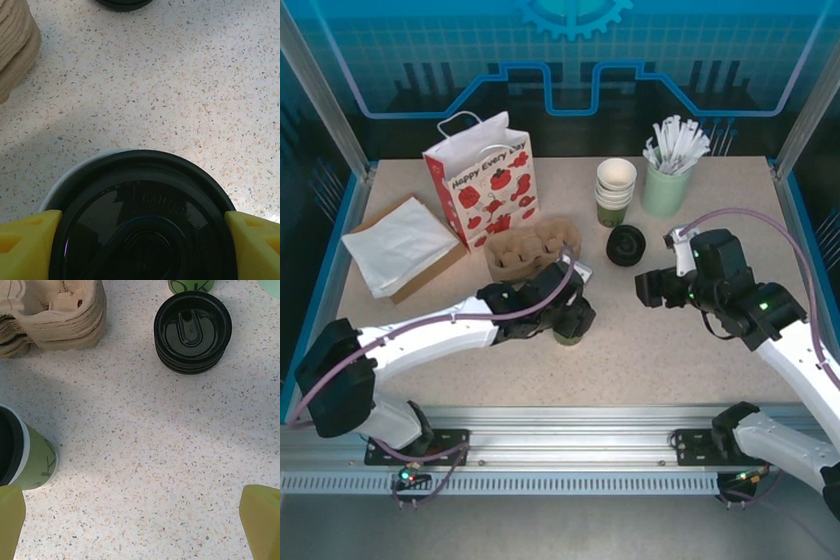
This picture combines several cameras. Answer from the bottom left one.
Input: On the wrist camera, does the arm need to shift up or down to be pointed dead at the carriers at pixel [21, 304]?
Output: Up
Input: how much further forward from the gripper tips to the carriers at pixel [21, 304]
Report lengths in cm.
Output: 26.8 cm
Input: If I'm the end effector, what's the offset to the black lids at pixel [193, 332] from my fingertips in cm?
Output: Right by 7.7 cm, up by 0.2 cm and forward by 26.1 cm
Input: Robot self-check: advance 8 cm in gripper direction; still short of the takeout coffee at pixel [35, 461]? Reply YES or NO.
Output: YES
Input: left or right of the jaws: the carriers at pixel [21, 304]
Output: Left
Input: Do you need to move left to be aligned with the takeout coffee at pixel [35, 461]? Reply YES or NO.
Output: YES
